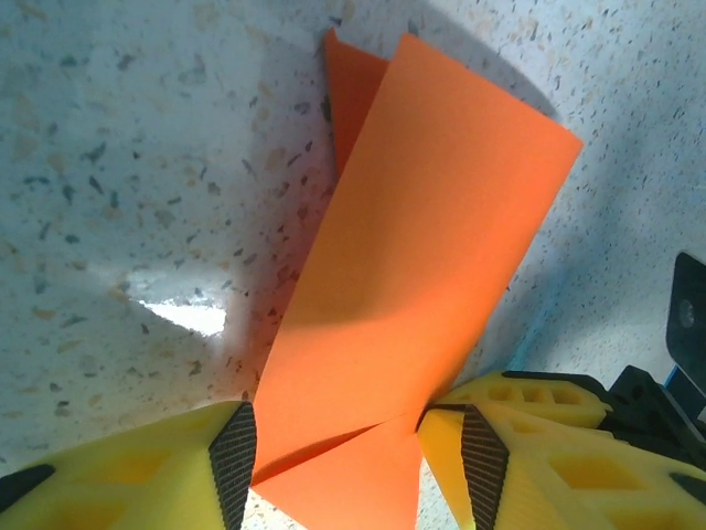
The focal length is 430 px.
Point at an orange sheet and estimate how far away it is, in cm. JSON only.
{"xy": [457, 170], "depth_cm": 11.1}
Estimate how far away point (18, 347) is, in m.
0.069
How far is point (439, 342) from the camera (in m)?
0.142
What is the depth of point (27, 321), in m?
0.069
